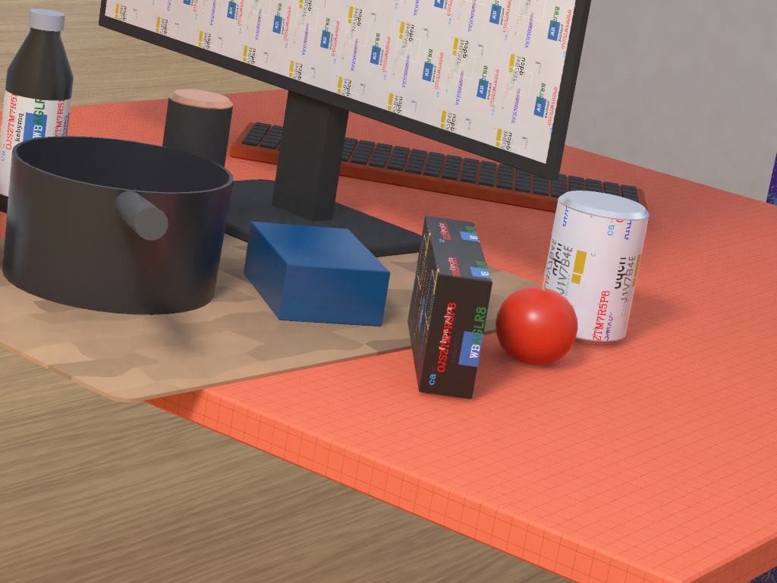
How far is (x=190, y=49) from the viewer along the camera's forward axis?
1.930 m

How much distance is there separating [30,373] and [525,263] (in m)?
1.771

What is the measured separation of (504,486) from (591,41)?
466.0cm

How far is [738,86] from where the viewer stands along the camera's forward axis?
5.541 m

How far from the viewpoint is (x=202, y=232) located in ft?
5.072

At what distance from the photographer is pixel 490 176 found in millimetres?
2144

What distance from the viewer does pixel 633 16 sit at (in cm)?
576.0

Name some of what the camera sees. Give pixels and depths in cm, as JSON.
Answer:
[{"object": "monitor", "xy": [384, 74], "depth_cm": 176.2}, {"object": "box", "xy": [448, 307], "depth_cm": 144.5}]

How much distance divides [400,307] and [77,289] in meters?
0.280

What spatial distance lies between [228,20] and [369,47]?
0.180m

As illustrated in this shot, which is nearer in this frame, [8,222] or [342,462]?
[342,462]

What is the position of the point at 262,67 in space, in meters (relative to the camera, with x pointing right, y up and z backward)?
(-0.114, 0.203, -1.864)

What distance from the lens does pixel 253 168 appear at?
6.828 ft

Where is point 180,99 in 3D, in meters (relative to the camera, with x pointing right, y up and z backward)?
(-0.168, 0.155, -1.667)

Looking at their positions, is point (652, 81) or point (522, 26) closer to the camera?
point (522, 26)

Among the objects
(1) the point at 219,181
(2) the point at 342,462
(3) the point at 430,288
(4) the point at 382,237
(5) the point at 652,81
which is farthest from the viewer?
(5) the point at 652,81

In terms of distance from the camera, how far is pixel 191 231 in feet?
5.040

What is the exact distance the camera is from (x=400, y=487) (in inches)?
51.87
